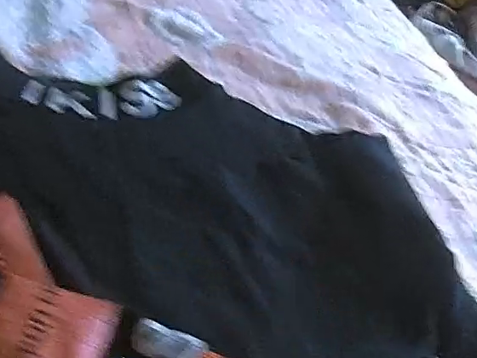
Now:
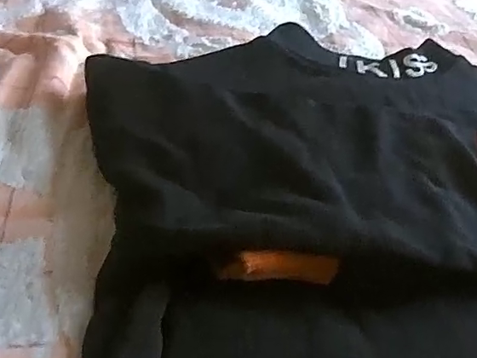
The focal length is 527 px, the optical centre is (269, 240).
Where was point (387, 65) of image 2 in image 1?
[96, 98]
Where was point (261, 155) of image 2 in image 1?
out of view
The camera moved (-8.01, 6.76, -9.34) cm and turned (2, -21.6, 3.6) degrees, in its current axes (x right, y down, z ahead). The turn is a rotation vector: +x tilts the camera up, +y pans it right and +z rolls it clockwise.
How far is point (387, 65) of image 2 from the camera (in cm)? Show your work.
Same point in image 1: (96, 98)
Lens distortion: too large to triangulate
Estimated depth ≈ 36.6 cm
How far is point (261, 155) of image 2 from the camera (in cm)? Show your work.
Same point in image 1: out of view, so can't triangulate
Estimated depth ≈ 25.9 cm
